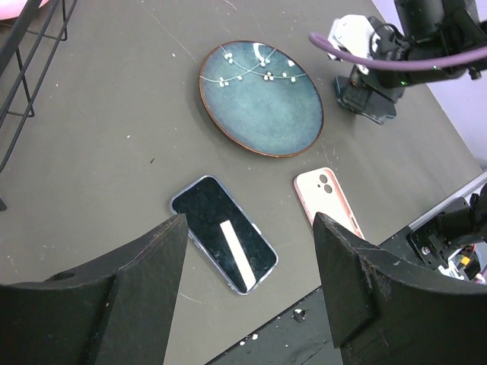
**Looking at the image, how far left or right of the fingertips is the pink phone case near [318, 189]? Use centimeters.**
right 10.8

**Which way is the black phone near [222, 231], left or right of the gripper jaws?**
left

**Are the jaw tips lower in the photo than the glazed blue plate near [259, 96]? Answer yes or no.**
yes

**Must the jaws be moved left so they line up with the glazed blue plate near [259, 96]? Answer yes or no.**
no

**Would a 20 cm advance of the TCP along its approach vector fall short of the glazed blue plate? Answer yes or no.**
yes

